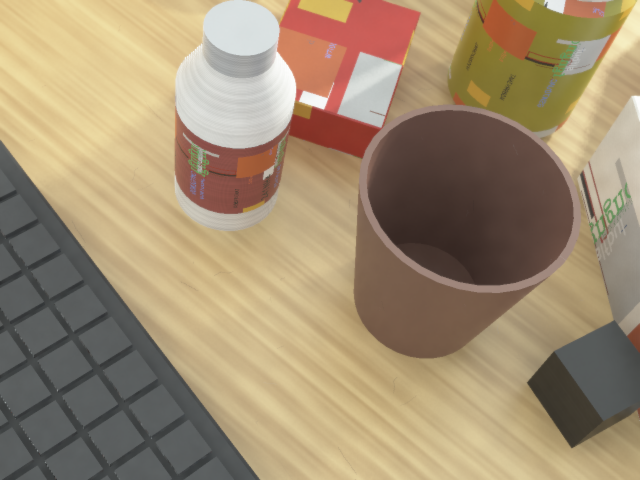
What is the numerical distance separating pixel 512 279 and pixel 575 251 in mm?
77

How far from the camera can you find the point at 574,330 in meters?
0.429

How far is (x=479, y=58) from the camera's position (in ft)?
1.487

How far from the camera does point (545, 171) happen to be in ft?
1.222

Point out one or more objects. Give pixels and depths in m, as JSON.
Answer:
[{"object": "block", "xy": [590, 383], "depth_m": 0.376}, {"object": "cup", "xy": [456, 226], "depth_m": 0.424}]

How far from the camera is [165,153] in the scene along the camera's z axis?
1.476 feet

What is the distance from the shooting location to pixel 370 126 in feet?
1.452

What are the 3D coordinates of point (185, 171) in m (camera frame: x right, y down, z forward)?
(-0.061, -0.031, 0.405)

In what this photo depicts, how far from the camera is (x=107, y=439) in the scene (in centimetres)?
35.3

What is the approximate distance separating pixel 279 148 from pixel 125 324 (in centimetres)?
10.1

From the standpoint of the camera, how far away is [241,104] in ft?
1.186

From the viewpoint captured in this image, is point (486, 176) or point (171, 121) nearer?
point (486, 176)

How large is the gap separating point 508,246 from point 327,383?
0.102 m

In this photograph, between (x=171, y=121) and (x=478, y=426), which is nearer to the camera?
(x=478, y=426)

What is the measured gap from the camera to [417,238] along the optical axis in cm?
43.5

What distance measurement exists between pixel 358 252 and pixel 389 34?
0.154 metres

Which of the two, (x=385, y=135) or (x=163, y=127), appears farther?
(x=163, y=127)

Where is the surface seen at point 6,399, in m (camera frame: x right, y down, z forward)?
(-0.125, 0.063, 0.355)
